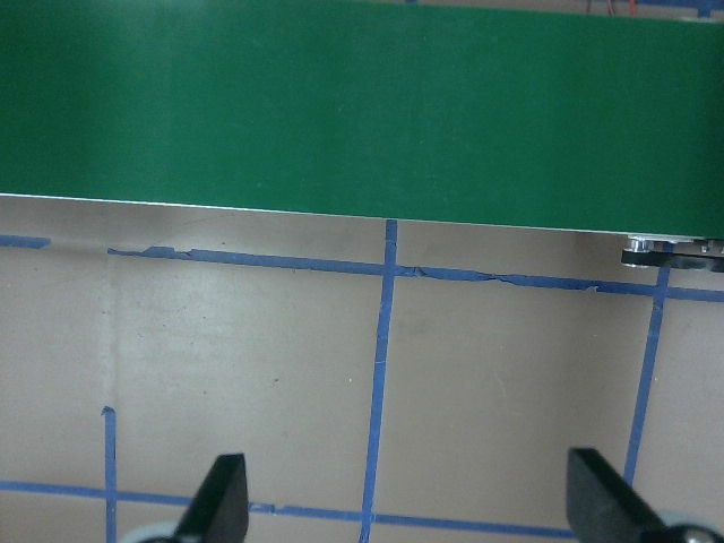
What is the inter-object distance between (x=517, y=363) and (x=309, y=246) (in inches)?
8.43

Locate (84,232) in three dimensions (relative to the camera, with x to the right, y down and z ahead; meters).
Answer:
(-0.248, -0.035, 0.465)

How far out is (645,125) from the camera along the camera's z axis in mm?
371

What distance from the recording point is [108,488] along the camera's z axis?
1.654 ft

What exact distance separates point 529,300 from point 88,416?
420mm

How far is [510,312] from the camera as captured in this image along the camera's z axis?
46.6 cm

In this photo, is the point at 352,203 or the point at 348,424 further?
the point at 348,424

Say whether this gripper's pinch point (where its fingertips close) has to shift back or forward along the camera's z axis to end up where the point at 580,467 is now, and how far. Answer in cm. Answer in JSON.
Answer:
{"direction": "back", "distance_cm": 2.5}

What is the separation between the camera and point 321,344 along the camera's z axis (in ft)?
1.560

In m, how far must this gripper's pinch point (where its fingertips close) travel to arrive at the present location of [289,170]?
0.266

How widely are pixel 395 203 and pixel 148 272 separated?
0.777 feet

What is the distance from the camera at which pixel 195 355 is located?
0.480 meters

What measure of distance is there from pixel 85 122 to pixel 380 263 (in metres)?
0.252

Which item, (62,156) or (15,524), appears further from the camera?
(15,524)

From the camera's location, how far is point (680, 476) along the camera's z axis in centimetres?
48.7

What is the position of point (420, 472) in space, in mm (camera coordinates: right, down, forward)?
(52, 188, 493)

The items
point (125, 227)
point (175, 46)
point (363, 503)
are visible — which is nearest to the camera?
point (175, 46)

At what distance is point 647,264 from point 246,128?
32.3cm

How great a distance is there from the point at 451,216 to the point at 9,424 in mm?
455

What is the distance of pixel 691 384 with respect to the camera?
0.472m

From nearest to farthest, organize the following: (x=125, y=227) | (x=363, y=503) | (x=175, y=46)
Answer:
(x=175, y=46) → (x=125, y=227) → (x=363, y=503)

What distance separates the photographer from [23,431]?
1.630 feet

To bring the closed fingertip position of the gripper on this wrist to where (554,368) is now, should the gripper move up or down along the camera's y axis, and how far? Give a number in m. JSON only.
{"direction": "down", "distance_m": 0.029}

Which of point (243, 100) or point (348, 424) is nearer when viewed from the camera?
point (243, 100)

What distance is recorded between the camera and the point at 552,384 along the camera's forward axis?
1.561ft

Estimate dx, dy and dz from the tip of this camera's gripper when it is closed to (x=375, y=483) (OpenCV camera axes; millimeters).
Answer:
(-2, 142, 336)

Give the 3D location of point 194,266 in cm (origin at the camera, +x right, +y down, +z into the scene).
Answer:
(-15.1, -0.5, 46.7)
